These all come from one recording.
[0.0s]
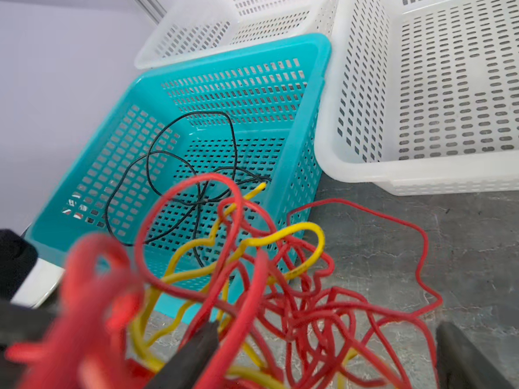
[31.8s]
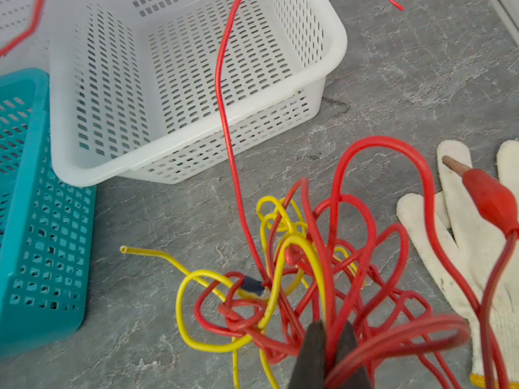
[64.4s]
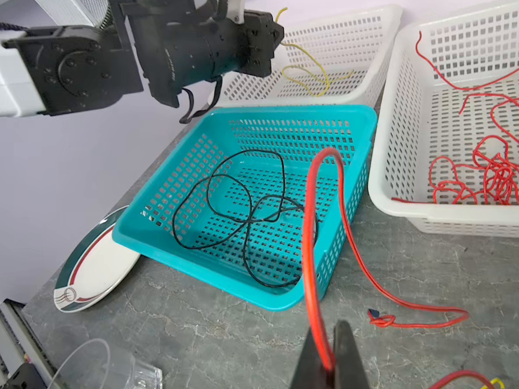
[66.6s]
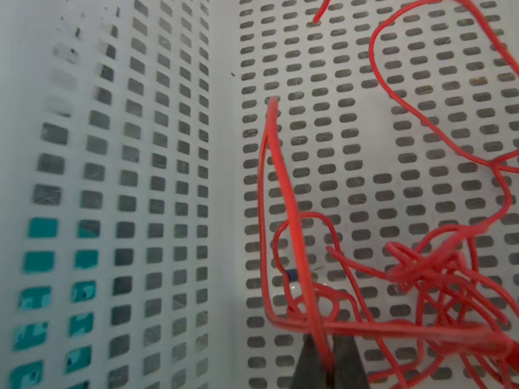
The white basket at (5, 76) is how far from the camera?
about 0.117m
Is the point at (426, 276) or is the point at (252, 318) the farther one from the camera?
the point at (252, 318)
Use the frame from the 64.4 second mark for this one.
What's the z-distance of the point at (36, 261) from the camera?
about 0.769m
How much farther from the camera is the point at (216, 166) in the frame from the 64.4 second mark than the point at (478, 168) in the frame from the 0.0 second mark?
0.442m
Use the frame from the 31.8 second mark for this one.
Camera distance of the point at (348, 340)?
about 0.076m
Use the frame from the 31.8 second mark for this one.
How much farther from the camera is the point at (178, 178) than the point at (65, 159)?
about 0.066m
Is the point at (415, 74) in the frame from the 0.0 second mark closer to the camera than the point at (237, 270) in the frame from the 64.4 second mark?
yes
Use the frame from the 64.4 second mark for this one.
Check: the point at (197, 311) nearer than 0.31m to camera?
no
